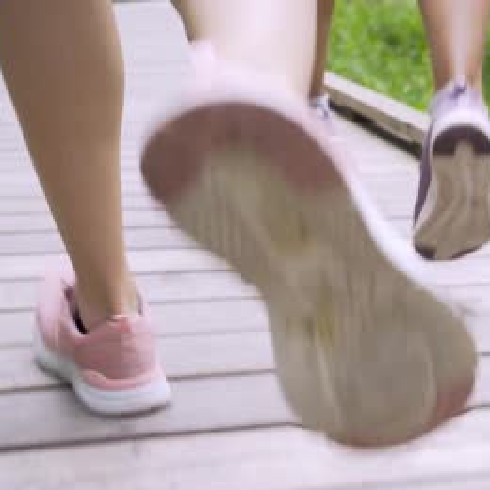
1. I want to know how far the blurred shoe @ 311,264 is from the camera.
Around 98 cm
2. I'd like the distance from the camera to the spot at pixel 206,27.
Around 99 cm
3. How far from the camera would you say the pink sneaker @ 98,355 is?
Around 134 cm
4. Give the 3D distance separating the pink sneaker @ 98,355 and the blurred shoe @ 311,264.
Around 41 cm
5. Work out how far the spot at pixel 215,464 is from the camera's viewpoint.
Around 126 cm
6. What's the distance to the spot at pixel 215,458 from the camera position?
Around 127 cm
